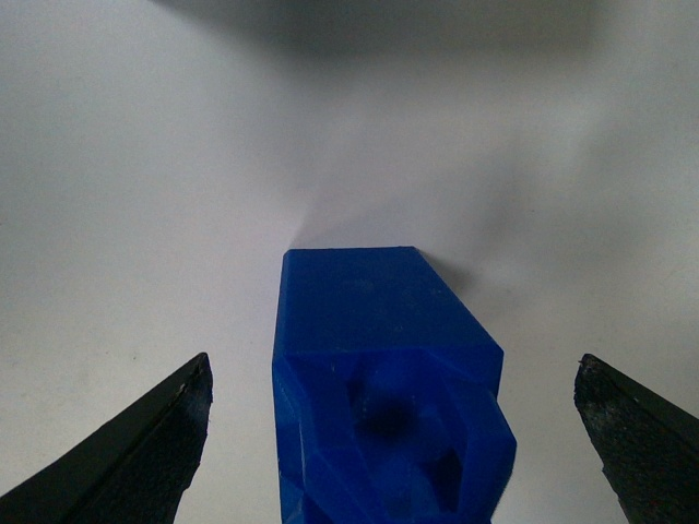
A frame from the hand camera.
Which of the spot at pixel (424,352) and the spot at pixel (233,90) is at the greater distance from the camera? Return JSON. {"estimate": "spot at pixel (233,90)"}
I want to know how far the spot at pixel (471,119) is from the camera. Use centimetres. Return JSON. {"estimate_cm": 14.7}
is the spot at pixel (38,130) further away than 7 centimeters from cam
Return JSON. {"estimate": true}
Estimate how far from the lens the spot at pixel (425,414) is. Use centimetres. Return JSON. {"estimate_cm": 8.5}
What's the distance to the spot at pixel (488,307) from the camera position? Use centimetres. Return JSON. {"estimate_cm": 16.9}
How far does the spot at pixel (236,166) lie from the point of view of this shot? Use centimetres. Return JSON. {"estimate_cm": 13.9}
